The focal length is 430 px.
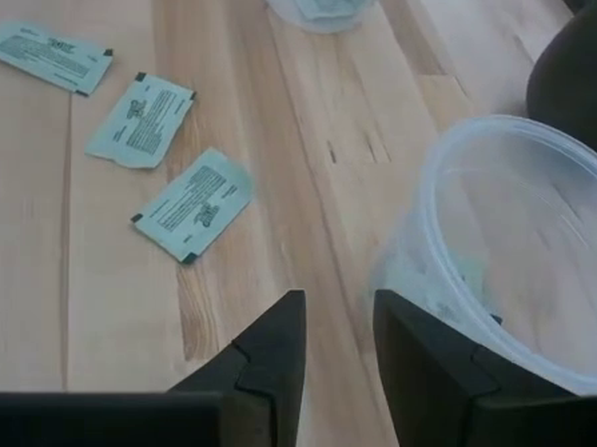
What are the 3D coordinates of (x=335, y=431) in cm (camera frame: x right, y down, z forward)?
(1.6, 8.7, 17.9)

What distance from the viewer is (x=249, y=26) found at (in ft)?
0.959

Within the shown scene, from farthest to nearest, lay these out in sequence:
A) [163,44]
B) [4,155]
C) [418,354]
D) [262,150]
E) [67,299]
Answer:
[163,44] > [262,150] > [4,155] > [67,299] > [418,354]

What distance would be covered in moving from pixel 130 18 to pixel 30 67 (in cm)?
7.0

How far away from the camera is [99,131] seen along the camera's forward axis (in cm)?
22.1

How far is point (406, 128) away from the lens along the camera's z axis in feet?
0.931

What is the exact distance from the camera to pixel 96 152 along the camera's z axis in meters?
0.214

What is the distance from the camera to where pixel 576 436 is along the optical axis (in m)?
0.039

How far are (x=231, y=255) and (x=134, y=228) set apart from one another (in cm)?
4.6

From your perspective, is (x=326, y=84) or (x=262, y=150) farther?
(x=326, y=84)

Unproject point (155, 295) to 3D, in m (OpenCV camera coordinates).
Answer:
(-0.062, 0.031, 0.187)

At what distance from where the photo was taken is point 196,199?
0.215 metres

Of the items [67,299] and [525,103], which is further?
[525,103]

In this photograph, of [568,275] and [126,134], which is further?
[568,275]

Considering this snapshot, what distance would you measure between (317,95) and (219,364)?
0.773 ft

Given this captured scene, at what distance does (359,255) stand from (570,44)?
0.197 metres

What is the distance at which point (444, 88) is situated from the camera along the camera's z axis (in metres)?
0.317

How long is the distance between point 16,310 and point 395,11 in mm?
332

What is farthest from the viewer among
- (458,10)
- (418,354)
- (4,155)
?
(458,10)

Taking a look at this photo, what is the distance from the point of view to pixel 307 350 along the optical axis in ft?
0.634

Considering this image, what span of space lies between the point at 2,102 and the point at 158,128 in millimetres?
75

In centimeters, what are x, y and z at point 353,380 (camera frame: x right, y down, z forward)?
(2.4, 7.0, 19.2)

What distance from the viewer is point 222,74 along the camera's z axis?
0.264 meters
